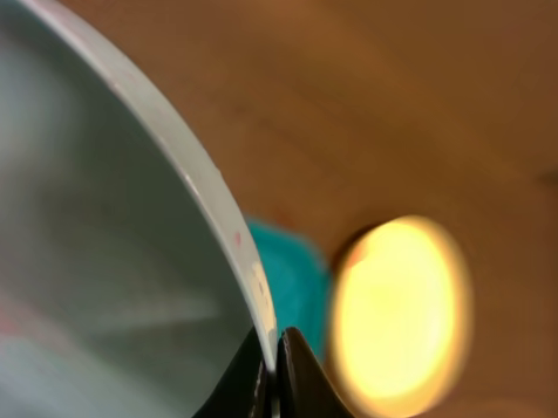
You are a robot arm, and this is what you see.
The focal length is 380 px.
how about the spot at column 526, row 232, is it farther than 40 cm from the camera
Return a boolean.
true
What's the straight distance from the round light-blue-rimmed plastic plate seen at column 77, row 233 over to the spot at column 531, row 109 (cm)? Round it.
That's roughly 60 cm.
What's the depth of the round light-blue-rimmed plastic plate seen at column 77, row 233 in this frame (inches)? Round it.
Roughly 4 in.
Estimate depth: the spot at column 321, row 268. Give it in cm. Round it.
Estimated at 32 cm.
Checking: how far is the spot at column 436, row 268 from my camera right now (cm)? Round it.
That's 42 cm.
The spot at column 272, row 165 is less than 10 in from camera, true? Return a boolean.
false
